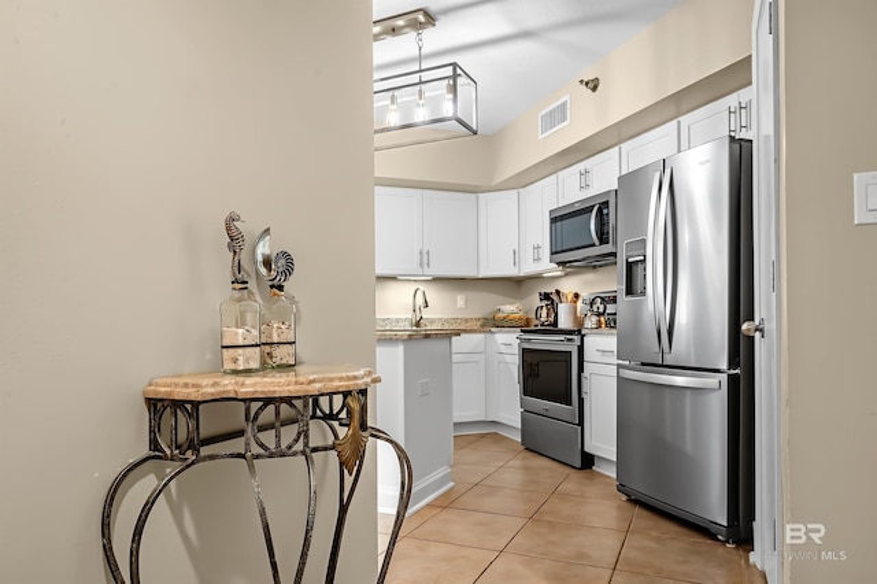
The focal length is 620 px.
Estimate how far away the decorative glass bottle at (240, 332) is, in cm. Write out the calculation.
Edges: (239, 281), (241, 372)
Real size ≈ 19.6 cm
Apparent size = sqrt((241 - 239)^2 + (372 - 281)^2) = 91 px
Depth = focal length * real size / apparent size = 620 * 19.6 / 91 = 133.5 cm
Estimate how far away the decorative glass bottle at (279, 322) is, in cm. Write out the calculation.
Edges: (282, 287), (279, 368)
Real size ≈ 19.2 cm
Apparent size = sqrt((282 - 279)^2 + (368 - 287)^2) = 81 px
Depth = focal length * real size / apparent size = 620 * 19.2 / 81 = 147.0 cm
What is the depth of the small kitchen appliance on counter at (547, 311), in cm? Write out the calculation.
Edges: (546, 291), (545, 326)
Real size ≈ 29.3 cm
Apparent size = sqrt((546 - 545)^2 + (326 - 291)^2) = 35 px
Depth = focal length * real size / apparent size = 620 * 29.3 / 35 = 519.0 cm
